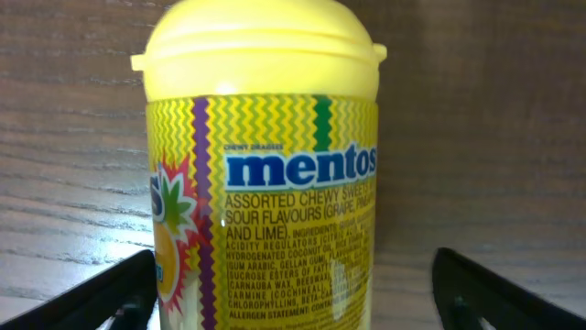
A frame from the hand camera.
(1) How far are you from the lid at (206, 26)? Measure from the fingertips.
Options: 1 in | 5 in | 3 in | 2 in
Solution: 3 in
